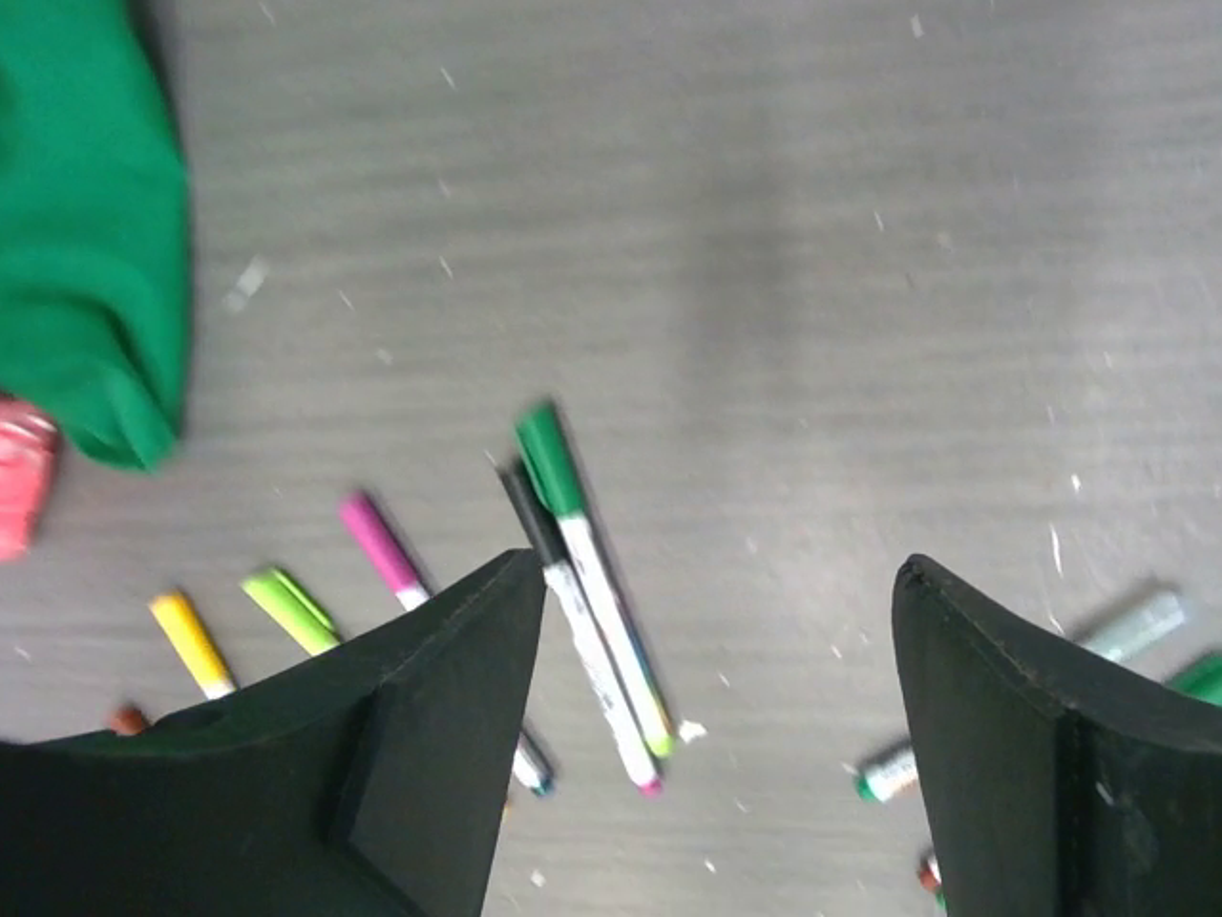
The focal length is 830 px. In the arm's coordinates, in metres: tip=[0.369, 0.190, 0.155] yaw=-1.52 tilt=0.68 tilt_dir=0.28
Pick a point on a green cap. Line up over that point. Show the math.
Green cap: at (543, 444)
Where the gripper would land: (792, 433)
Gap right in the picture: about -0.089 m
Gap up in the picture: about -0.005 m
Picture right, in the arm's axes = (cos(yaw), sin(yaw)) = (cos(-1.52), sin(-1.52)) = (0.051, -0.999)
Picture up, in the arm's axes = (-sin(yaw), cos(yaw)) = (0.999, 0.051)
Move = gap right * picture right + gap up * picture up = -0.089 * (0.051, -0.999) + (-0.005) * (0.999, 0.051) = (-0.010, 0.089) m
New position = tip + move = (0.369, 0.190) + (-0.010, 0.089) = (0.359, 0.279) m
Distance to move = sqrt((-0.010)^2 + 0.089^2) = 0.090 m
Lined up already (within 0.02 m)? 0.090 >= 0.02, so no
